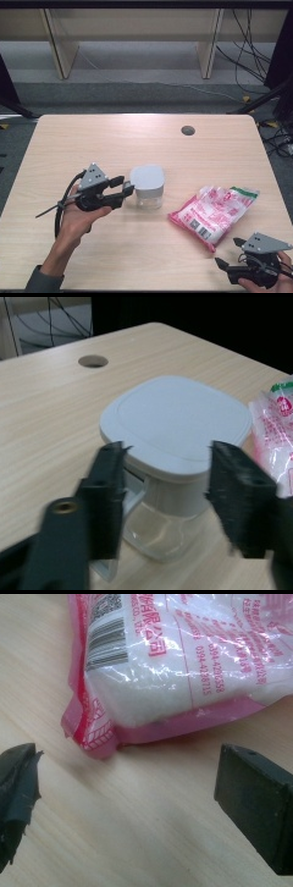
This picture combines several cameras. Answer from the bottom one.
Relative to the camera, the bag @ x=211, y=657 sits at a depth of 11.7 cm.
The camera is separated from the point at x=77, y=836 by 12.0 cm.
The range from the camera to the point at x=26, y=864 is 11.1 cm.
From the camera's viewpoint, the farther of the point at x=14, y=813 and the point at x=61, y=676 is the point at x=61, y=676.
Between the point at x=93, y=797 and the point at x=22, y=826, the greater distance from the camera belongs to the point at x=93, y=797.
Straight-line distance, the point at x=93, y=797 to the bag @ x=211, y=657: 8.4 cm.
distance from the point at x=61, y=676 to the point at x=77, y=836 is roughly 10.3 cm
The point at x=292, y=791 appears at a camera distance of 7.0 cm.
